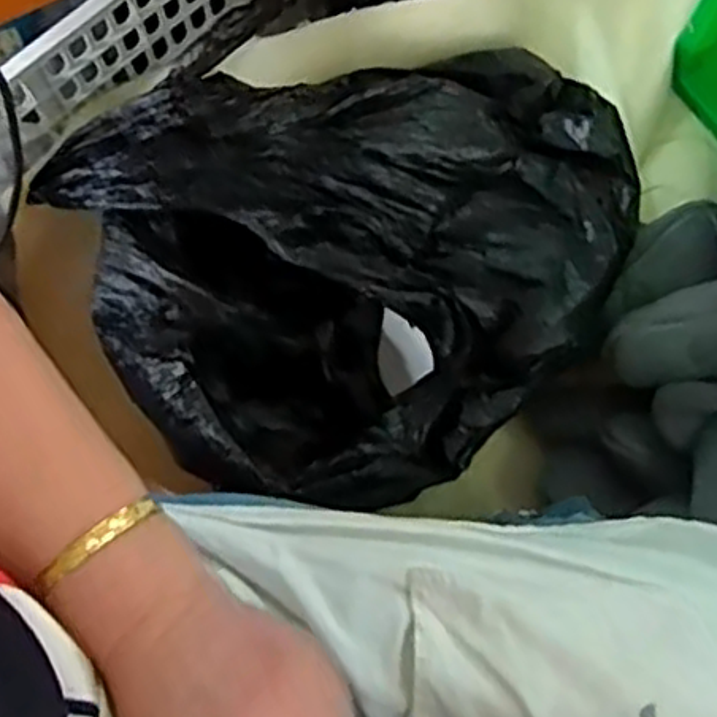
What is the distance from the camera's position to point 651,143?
3.448 feet

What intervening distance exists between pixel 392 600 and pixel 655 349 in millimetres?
448

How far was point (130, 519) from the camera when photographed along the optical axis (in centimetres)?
40.7

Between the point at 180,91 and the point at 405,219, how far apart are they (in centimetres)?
21.6

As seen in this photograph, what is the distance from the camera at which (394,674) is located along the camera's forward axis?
1.607 feet

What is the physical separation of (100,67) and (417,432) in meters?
0.49

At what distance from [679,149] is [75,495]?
0.85 meters

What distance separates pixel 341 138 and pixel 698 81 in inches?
19.44

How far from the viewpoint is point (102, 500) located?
0.40 metres

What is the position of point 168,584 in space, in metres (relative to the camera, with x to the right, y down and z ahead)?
(-0.078, 0.091, 0.406)

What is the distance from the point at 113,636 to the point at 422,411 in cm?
31.8

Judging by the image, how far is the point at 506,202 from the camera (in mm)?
841

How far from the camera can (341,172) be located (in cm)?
78.5

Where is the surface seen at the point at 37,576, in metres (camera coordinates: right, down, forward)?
(-0.129, 0.086, 0.396)

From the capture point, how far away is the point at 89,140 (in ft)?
2.47

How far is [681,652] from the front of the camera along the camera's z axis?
47.9 cm

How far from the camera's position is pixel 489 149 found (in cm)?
80.2

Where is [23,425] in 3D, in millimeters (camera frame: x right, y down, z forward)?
(-137, 26, 395)
